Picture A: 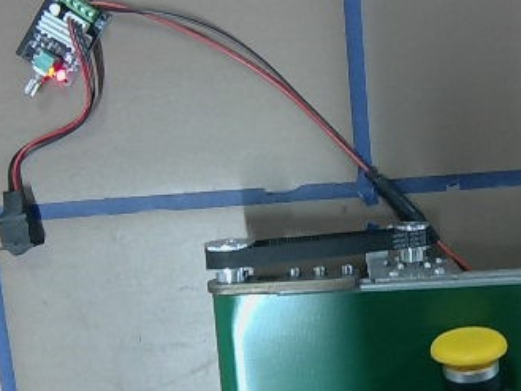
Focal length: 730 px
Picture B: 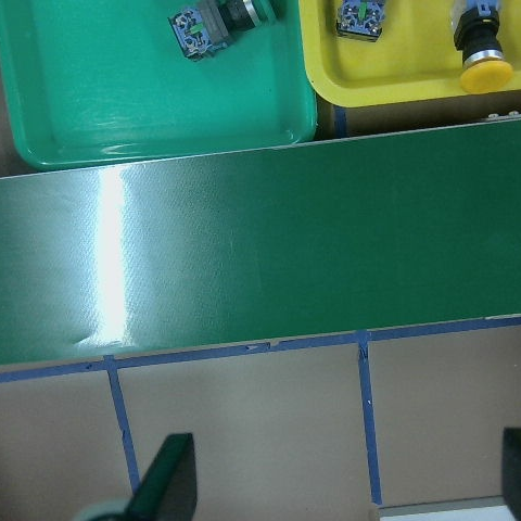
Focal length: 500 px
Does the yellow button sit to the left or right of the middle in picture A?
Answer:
right
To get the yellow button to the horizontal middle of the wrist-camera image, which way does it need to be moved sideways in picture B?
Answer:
left
